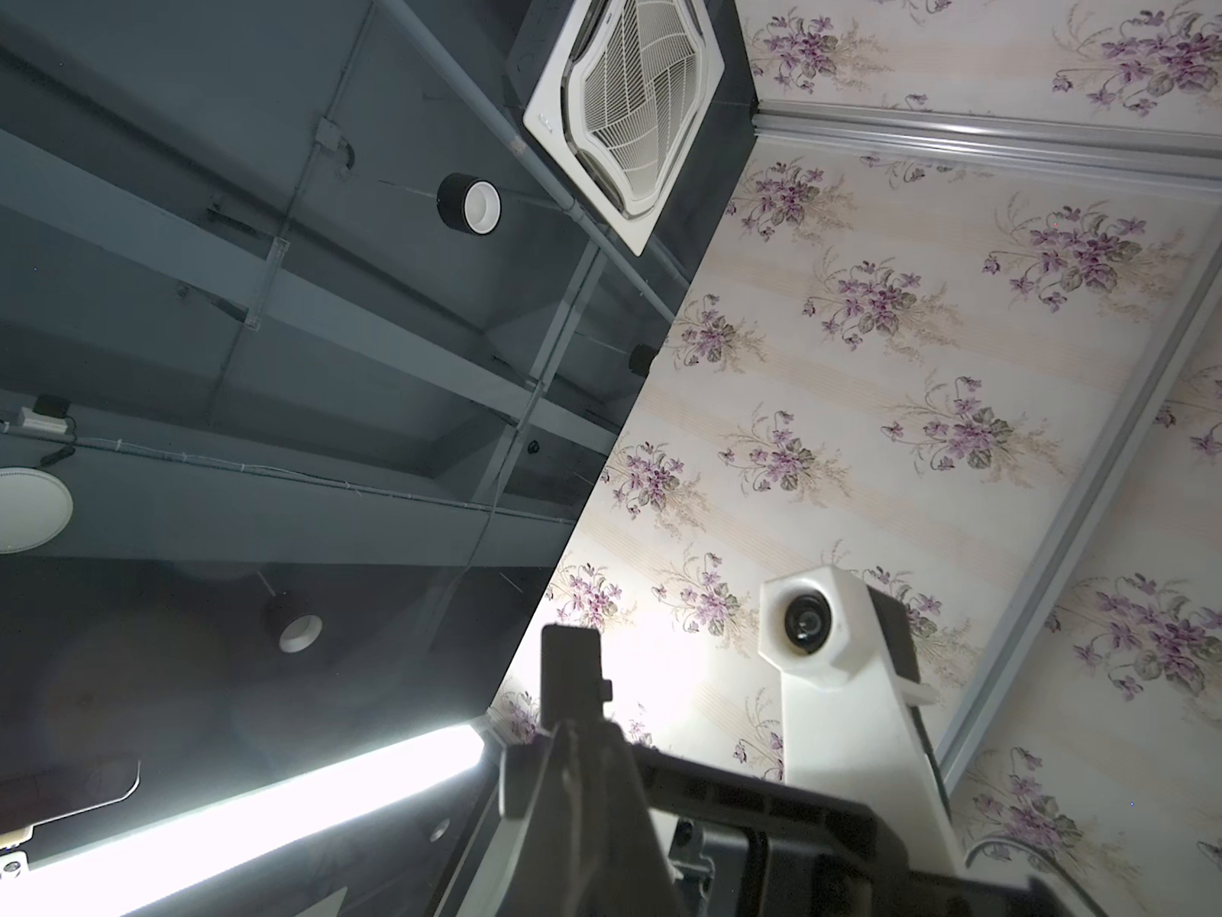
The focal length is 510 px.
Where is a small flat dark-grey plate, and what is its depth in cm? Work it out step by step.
Location: (570, 674)
Opposite edges: (540, 677), (602, 678)
Apparent size = sqrt((602 - 540)^2 + (678 - 677)^2) = 62 px
Physical size ≈ 1.3 cm
Depth = focal length * physical size / apparent size = 510 * 1.3 / 62 = 10.7 cm
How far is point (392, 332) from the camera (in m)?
1.906
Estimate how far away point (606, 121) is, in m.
1.912
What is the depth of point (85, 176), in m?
1.217
